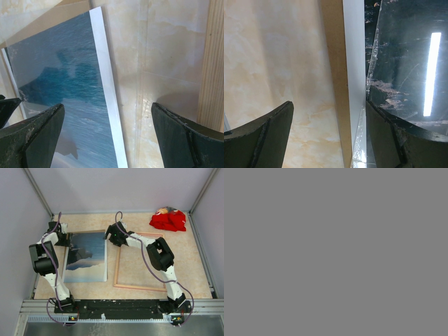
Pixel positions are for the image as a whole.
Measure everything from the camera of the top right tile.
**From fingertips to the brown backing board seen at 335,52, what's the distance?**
approx 50 mm

